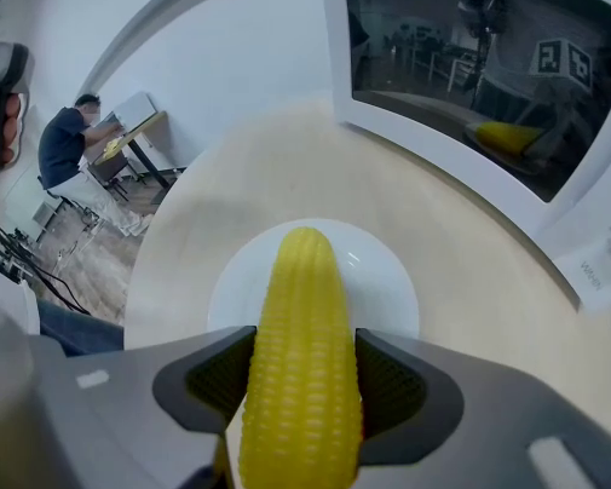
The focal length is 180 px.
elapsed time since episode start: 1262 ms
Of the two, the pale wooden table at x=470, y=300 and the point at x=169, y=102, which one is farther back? the point at x=169, y=102
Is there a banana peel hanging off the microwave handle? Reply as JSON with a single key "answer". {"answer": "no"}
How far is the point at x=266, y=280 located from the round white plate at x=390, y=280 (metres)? 0.095 m
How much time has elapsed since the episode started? 1262 ms have elapsed since the episode started.
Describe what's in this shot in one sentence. A gripper holds a yellow ear of corn over a round white plate on a pale table, with a white microwave-like appliance nearby and a person sitting at another table in the background.
